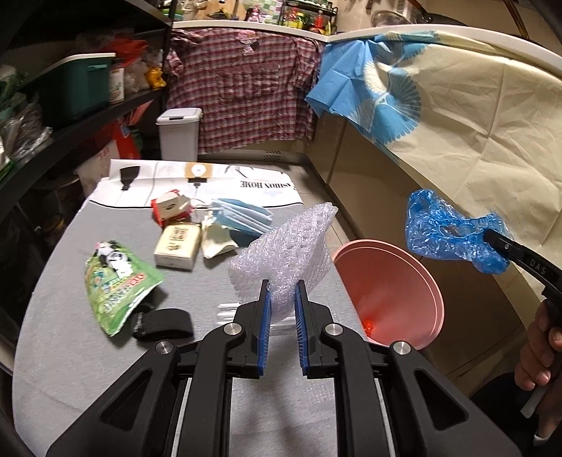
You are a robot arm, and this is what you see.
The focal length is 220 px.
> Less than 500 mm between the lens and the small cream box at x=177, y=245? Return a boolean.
true
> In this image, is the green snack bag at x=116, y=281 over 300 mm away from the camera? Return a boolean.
false
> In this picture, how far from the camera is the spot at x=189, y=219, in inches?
Around 12.5 in.
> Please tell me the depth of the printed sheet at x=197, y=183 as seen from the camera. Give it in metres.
It's 0.425 m away.
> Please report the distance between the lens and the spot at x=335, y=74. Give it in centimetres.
Roughly 70.7 cm.
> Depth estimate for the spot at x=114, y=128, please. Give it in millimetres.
Roughly 563 mm.
